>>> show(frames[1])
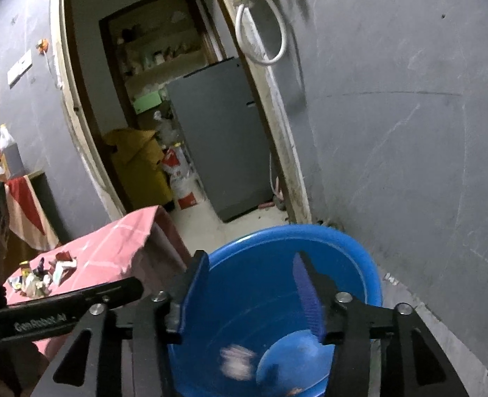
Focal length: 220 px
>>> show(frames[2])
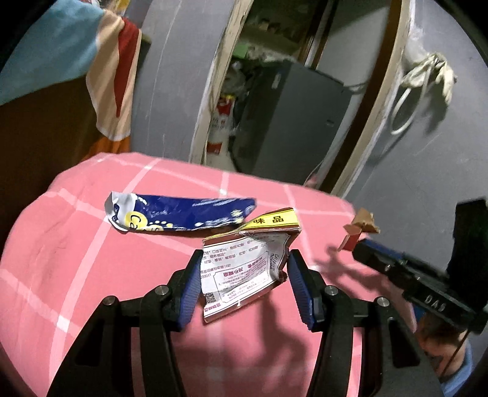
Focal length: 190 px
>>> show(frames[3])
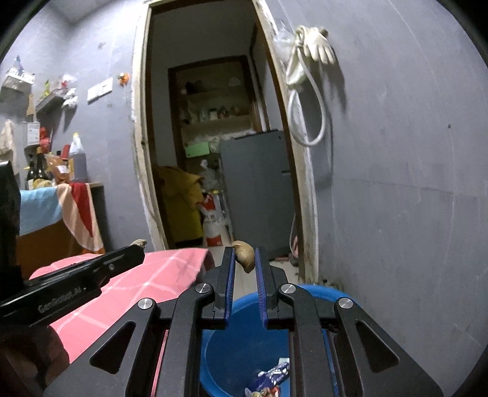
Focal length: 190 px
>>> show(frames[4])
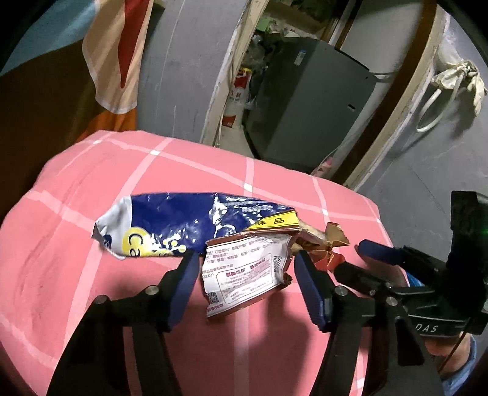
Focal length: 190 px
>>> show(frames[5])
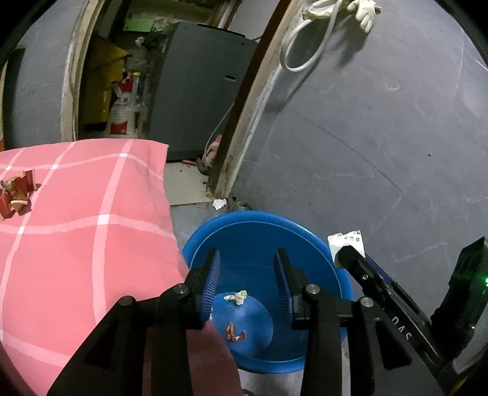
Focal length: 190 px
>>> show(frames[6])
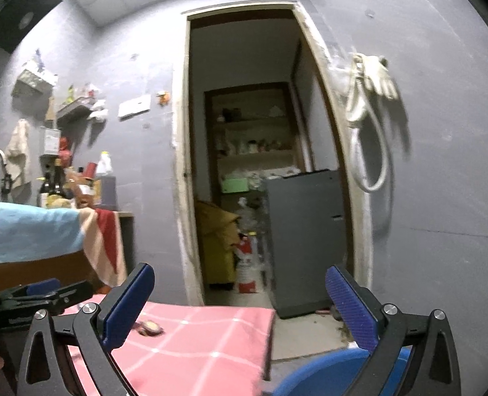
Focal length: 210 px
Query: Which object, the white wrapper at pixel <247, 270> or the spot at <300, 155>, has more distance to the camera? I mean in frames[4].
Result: The spot at <300, 155>
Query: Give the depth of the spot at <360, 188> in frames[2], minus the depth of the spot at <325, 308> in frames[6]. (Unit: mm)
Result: -209 mm
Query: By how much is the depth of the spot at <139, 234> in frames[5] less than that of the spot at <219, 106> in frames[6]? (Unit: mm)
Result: 2032 mm
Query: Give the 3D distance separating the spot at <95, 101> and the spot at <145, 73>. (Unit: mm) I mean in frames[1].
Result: Approximately 525 mm
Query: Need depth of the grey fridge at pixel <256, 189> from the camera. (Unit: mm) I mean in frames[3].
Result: Approximately 1163 mm
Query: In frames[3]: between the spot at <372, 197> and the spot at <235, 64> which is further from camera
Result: The spot at <235, 64>
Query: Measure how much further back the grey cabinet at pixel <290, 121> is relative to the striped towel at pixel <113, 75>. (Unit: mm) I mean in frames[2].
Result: Approximately 739 mm
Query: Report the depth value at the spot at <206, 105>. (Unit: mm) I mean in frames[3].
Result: Approximately 1909 mm
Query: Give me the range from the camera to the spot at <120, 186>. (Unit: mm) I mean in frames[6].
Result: Approximately 791 mm
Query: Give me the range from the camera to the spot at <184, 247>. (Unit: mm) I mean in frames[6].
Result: Approximately 770 mm
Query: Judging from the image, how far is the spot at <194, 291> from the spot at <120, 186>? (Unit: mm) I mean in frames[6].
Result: Approximately 559 mm
